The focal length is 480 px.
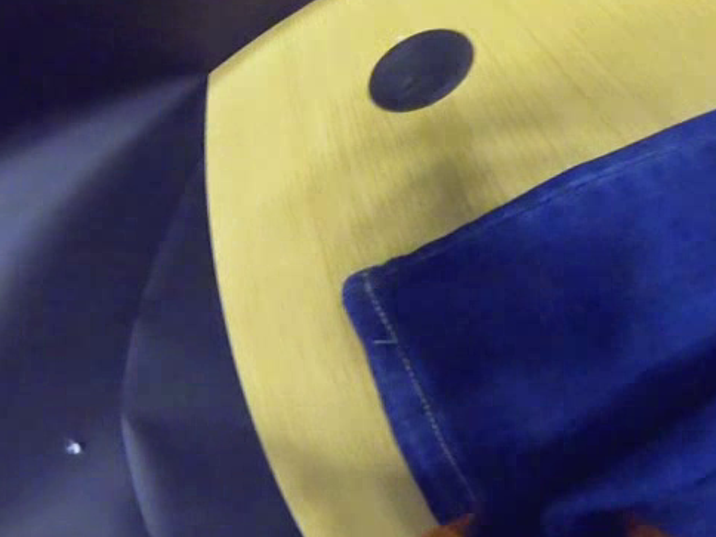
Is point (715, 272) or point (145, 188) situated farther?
point (145, 188)

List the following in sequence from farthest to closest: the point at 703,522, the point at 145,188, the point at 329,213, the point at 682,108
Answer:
1. the point at 145,188
2. the point at 329,213
3. the point at 682,108
4. the point at 703,522

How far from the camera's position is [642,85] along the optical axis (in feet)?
0.482

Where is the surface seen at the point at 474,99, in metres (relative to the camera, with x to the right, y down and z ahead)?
(0.043, -0.080, 0.182)

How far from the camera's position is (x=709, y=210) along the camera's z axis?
0.115m

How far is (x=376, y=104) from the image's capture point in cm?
20.9

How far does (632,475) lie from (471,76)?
0.603ft

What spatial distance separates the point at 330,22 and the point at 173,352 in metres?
0.280

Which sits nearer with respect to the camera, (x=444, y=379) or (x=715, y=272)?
(x=715, y=272)

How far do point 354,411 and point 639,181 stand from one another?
0.140 meters

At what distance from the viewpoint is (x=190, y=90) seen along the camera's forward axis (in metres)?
0.294

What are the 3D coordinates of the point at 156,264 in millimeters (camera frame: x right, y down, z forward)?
(-158, -7, 340)

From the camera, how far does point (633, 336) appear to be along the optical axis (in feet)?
0.393

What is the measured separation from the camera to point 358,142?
0.208m

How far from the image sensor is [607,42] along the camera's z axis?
15.8 cm

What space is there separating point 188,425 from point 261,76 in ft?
0.952

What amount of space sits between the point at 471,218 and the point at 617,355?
0.078 metres

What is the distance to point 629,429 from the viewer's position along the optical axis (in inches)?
4.41

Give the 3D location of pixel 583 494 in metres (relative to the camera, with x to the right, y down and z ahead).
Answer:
(0.059, 0.074, 0.108)

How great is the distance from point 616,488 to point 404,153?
16.2cm

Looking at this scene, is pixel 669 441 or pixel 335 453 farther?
pixel 335 453

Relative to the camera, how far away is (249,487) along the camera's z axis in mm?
336

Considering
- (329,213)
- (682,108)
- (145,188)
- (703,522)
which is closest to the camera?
(703,522)
